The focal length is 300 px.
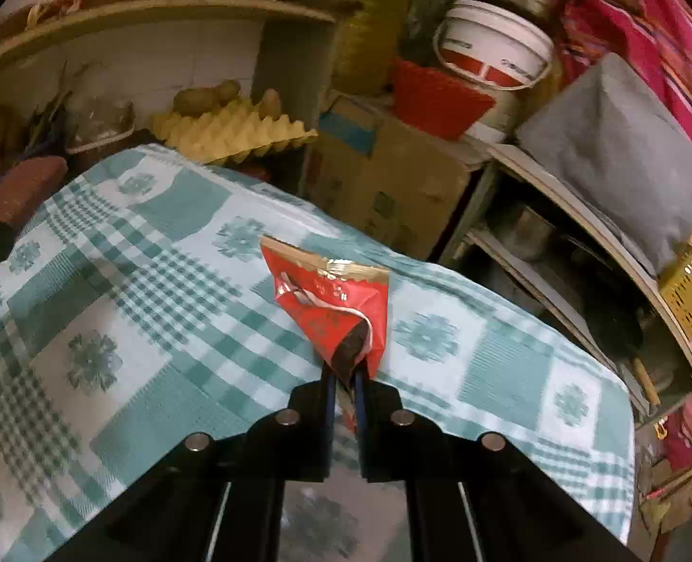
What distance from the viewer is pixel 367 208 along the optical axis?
0.59 meters

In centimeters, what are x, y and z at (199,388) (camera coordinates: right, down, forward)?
(-8.1, 5.9, 14.1)

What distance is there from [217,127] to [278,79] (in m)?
0.21

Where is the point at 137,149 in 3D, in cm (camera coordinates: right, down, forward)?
(-27.3, -17.5, 28.7)

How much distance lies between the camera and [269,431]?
0.226ft

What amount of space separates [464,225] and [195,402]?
0.60 metres

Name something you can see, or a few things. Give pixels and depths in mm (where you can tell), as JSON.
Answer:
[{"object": "cloth", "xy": [126, 304], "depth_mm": 159}, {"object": "red snack wrapper", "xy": [333, 304]}]

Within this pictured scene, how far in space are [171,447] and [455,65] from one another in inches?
32.76

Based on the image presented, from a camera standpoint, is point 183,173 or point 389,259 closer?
point 389,259

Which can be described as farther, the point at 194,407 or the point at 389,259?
the point at 389,259

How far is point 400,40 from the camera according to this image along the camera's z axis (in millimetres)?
580

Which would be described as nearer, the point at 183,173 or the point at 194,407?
the point at 194,407

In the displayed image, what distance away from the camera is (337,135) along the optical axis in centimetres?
55.9

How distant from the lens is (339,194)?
2.058 feet

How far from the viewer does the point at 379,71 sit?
61.4 cm

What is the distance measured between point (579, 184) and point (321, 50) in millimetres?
625

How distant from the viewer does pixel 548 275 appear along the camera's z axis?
0.60m

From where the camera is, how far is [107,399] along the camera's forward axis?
11.5 cm
